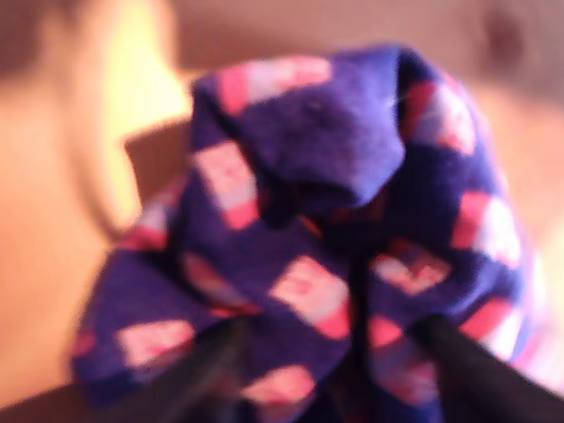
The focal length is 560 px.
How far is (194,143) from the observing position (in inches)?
4.60

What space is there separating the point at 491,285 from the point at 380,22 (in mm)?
96

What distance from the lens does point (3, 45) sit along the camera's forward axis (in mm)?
139

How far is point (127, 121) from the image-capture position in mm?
147

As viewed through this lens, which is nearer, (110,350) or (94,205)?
(110,350)

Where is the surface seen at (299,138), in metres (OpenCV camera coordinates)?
(0.003, -0.015, 0.112)

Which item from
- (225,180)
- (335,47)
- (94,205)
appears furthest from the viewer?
(335,47)

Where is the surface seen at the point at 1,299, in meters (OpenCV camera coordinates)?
(-0.064, 0.020, 0.134)

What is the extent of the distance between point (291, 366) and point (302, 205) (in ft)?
0.12

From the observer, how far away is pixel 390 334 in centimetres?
11.7

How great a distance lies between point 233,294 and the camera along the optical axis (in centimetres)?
11.9

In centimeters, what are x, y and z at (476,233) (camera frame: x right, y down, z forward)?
(4.1, 0.5, 11.4)

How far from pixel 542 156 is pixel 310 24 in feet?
0.31

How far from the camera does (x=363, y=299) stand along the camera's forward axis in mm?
123

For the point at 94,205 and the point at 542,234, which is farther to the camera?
the point at 542,234

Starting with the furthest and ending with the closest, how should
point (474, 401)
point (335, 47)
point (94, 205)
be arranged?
point (335, 47) > point (94, 205) > point (474, 401)

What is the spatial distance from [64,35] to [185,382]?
0.306 ft

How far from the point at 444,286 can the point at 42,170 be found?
9.8 centimetres

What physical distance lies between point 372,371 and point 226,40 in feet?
0.32

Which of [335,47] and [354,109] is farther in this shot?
[335,47]

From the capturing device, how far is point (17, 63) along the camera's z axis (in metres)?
0.14

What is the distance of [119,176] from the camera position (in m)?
0.14

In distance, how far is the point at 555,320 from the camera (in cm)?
19.0
